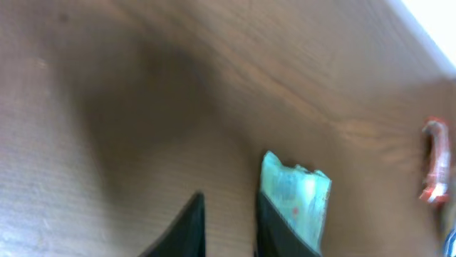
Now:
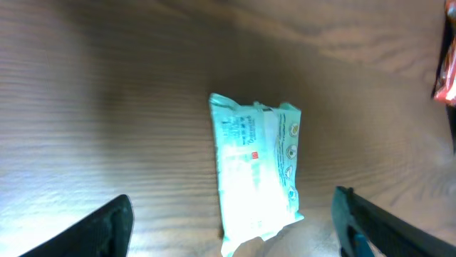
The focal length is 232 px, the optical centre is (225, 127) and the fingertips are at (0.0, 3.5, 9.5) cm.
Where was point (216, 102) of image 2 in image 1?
[270, 159]
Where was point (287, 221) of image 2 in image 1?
out of view
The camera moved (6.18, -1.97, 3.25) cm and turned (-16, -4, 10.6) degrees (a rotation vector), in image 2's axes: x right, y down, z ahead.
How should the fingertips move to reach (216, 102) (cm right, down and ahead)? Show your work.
In image 1: (270, 159)
Lens distortion: small
With the camera's turn undone = (270, 159) rotated by (16, 4, -10.6) degrees = (287, 84)
Disparity in x = 287 - 216 = 71 px
Pixels from centre = 287 - 225 = 62 px
Depth = (focal length * move right - pixels from centre * move ahead) / disparity = (232 * 6.18 - 62 * 3.25) / 71 = (1433.76 - 201.5) / 71 = 1232.26 / 71 = 17.4 cm
Right of the camera = (x - centre x) * depth / focal length = (216 - 225) * 17.4 / 232 = -0.7 cm
Down from the camera = (y - centre y) * depth / focal length = (102 - 127) * 17.4 / 232 = -1.9 cm
Offset = (right, down, depth) - fingertips = (-0.7, -1.9, 17.4) - (0.0, 3.5, 9.5) = (-0.7, -5.4, 7.9) cm
If I closed now, would that point be between the fingertips? no
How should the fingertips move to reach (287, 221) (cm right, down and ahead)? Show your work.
In image 1: out of view, so can't triangulate
Estimated depth: about 19.7 cm
Right of the camera = (x - centre x) * depth / focal length = (287 - 225) * 19.7 / 232 = 5.3 cm
Down from the camera = (y - centre y) * depth / focal length = (221 - 127) * 19.7 / 232 = 8.0 cm
Offset = (right, down, depth) - fingertips = (5.3, 8.0, 19.7) - (0.0, 3.5, 9.5) = (5.3, 4.5, 10.2) cm
If I closed now, would that point be between the fingertips? no
